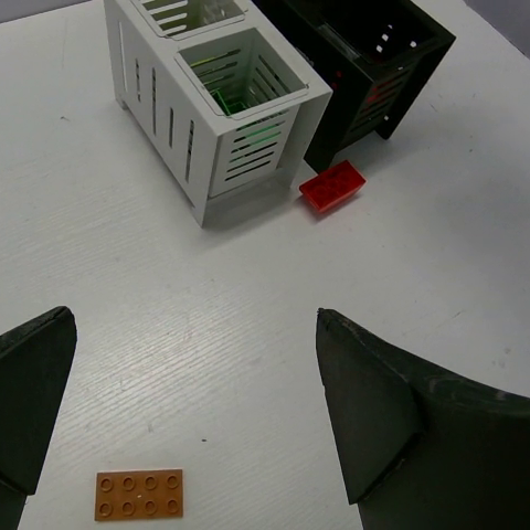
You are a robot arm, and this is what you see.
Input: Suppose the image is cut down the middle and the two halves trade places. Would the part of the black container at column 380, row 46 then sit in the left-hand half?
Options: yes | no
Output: yes
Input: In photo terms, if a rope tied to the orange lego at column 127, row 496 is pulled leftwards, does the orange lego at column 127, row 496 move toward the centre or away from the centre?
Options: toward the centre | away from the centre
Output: away from the centre
